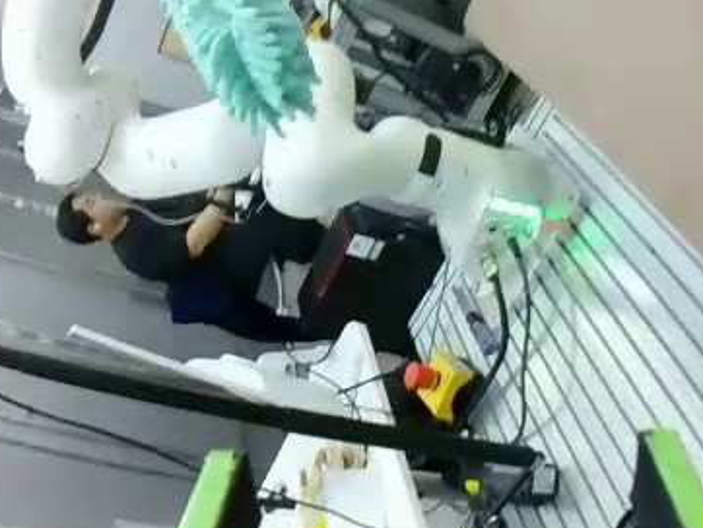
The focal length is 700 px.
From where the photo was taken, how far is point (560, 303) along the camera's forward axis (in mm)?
875

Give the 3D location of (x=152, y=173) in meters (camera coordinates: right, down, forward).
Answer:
(-0.262, -0.117, 0.884)

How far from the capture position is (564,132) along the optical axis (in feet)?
3.164

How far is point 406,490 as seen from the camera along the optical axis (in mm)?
901

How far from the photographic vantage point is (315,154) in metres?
0.816

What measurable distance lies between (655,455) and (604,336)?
707 millimetres

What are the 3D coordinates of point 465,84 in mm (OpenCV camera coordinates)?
(415, -667, 2502)

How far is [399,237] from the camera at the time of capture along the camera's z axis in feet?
7.296

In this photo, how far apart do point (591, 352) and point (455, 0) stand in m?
2.209

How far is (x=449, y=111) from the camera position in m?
2.515

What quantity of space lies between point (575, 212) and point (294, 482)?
710 millimetres

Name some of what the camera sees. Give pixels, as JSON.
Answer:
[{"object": "duster", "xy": [237, 24]}]

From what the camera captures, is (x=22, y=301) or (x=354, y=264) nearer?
(x=354, y=264)

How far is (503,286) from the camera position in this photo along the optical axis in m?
0.964

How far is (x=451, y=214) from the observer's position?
3.113 feet

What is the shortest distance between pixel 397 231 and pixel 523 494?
1480 millimetres

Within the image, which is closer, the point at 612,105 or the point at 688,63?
the point at 688,63

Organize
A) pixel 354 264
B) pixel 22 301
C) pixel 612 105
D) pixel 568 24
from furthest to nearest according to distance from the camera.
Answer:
1. pixel 22 301
2. pixel 354 264
3. pixel 568 24
4. pixel 612 105
